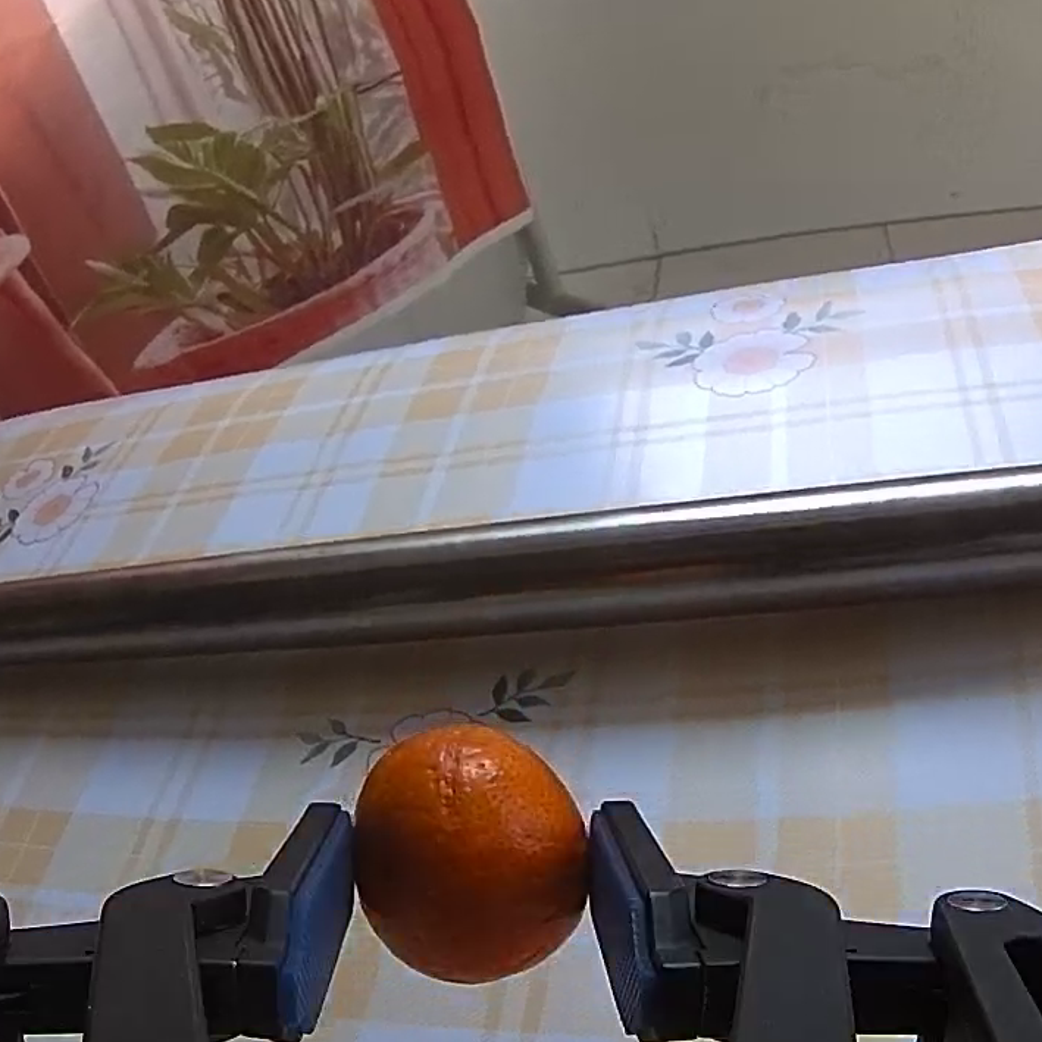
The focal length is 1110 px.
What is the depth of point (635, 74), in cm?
120.7
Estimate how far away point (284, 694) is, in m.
0.294
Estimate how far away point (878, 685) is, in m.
0.231
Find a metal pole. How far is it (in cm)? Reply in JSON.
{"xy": [860, 544], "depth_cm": 23.5}
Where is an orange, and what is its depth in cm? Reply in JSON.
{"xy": [468, 829], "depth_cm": 12.6}
